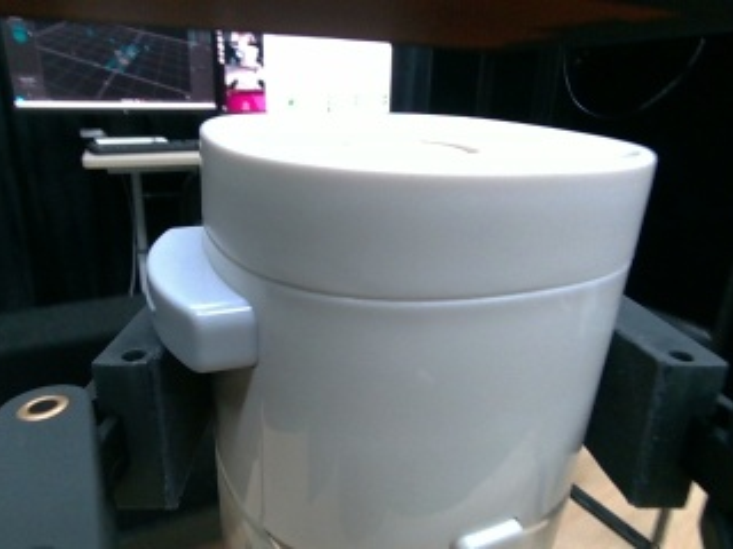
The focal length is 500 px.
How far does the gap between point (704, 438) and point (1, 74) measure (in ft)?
6.423

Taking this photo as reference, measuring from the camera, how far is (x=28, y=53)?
1.372 metres

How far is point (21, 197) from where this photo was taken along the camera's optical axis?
158.8 centimetres

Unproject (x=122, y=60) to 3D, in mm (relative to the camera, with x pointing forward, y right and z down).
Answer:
(1490, -760, -668)

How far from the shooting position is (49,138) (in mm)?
1583

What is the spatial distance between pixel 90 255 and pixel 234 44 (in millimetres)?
905

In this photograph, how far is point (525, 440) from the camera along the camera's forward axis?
0.226ft

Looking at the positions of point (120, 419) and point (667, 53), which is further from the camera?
point (667, 53)

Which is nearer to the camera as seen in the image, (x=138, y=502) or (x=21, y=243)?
(x=138, y=502)

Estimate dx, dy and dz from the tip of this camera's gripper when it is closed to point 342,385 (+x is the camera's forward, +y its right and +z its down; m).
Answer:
(-0.052, -0.004, 0.006)

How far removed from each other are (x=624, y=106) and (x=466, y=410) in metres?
1.350

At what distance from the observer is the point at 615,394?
8.3 cm

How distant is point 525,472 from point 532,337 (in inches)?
0.84

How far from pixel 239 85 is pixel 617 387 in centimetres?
172.0

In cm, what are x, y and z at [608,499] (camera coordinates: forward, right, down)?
(29.8, 14.0, 13.1)

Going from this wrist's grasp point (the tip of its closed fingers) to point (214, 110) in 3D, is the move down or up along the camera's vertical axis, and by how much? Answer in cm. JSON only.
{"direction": "up", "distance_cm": 56.7}

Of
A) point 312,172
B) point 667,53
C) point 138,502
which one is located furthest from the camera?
point 667,53

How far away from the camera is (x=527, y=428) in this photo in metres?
0.068

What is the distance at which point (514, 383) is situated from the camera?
0.212 feet

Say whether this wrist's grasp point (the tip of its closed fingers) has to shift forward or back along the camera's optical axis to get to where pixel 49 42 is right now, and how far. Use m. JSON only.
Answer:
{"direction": "forward", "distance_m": 1.275}

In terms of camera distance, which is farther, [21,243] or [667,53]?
[21,243]

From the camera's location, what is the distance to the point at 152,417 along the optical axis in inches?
2.75

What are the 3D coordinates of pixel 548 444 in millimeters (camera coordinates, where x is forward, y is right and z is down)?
(72, 26, 24)

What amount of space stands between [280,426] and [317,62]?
1797mm

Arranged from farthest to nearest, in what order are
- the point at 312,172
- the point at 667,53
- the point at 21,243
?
the point at 21,243 > the point at 667,53 > the point at 312,172

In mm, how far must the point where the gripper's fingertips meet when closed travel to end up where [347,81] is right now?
1788

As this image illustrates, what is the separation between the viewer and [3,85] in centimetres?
148.5
